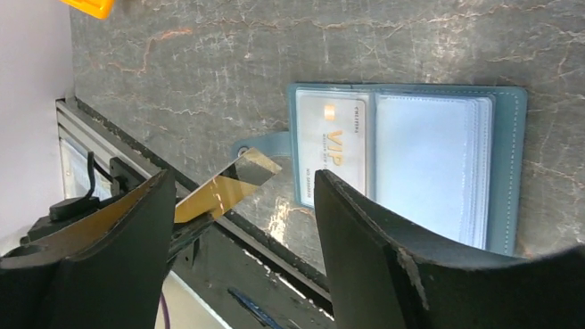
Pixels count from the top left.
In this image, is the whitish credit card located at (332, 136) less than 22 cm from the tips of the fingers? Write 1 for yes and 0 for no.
1
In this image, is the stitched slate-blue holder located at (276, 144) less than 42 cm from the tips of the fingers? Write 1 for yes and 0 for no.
1
